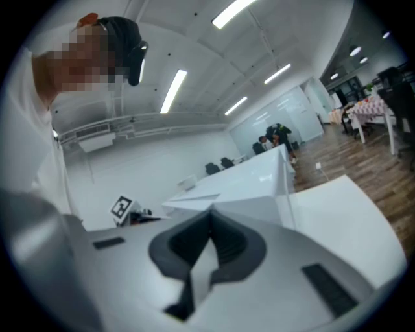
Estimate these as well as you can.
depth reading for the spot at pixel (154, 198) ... 258 centimeters.
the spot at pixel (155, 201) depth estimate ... 258 centimeters.
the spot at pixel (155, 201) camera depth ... 258 centimeters.
